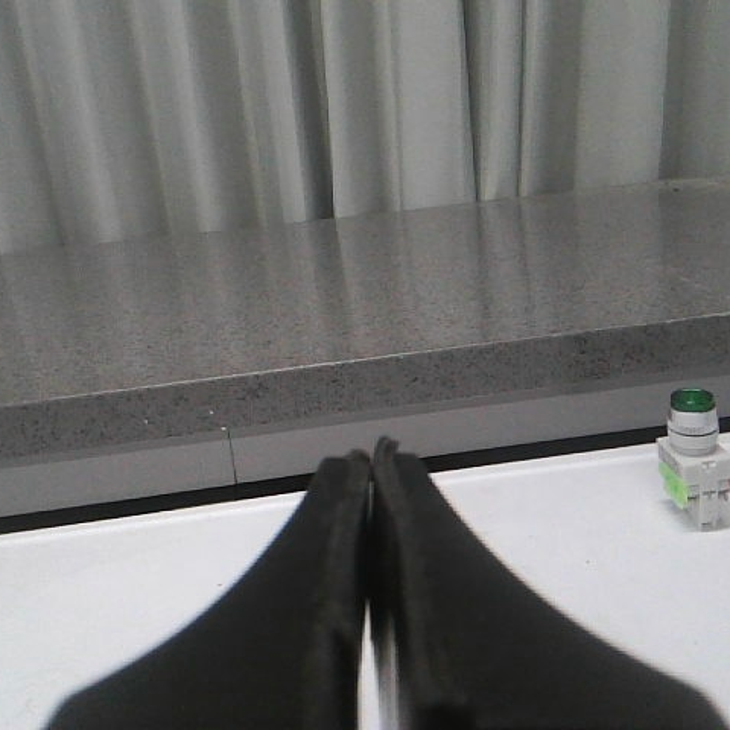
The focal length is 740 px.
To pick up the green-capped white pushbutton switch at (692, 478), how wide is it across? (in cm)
4.0 cm
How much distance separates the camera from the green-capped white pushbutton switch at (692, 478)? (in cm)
43.8 cm
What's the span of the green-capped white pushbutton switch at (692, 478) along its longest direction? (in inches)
3.4 in
